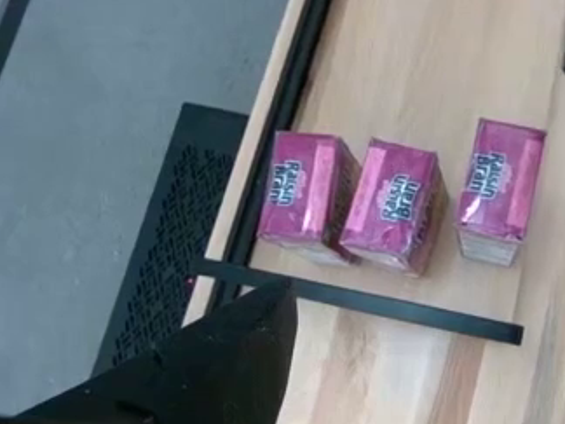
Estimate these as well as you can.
| distant one of the spot at (122,246), the spot at (400,88) | The spot at (122,246) |
| extra depth of the spot at (149,264) over the spot at (370,102) | 36.7 cm |
| the spot at (149,264)–the spot at (349,32) distance | 49.0 cm |
| spatial distance the spot at (370,102) to the spot at (433,123) | 6.1 cm |
| straight-line distance the spot at (400,88) to the spot at (70,292) | 116.3 cm |
| the spot at (433,123) depth (from camera) | 47.9 cm |
| the spot at (70,292) distance to camera | 145.3 cm |
